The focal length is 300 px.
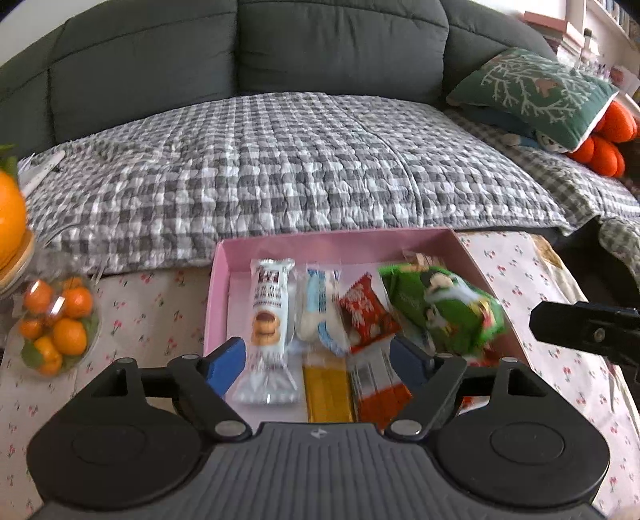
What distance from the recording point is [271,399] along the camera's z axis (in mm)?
201

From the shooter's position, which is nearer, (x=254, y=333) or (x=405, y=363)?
(x=405, y=363)

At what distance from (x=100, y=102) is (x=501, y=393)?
90.1 centimetres

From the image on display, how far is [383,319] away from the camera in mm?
241

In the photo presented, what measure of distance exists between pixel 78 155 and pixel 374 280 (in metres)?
0.667

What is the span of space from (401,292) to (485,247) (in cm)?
19.6

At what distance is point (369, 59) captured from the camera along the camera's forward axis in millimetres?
592

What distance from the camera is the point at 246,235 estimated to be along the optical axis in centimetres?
30.2

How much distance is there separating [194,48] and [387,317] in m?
0.757

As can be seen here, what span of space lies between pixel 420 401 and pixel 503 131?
2.512 feet

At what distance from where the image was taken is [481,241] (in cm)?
34.9

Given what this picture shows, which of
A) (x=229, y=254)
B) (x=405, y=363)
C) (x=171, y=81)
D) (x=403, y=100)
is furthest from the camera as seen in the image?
(x=403, y=100)

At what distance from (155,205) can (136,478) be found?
314 mm

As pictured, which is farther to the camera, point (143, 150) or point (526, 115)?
point (526, 115)

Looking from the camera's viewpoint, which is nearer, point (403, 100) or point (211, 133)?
point (211, 133)

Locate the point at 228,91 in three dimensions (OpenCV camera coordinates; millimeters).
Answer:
(-222, -450, 623)

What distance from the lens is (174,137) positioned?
43.2 cm

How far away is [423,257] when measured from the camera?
30.2 cm

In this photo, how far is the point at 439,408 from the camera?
6.4 centimetres

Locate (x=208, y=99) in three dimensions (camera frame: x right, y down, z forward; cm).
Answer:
(-26.7, -42.4, 60.7)

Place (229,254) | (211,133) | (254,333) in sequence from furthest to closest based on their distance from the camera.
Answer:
(211,133) → (229,254) → (254,333)

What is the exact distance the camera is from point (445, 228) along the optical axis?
0.308m

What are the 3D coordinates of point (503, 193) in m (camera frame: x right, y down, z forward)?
(0.276, -0.115, 0.368)
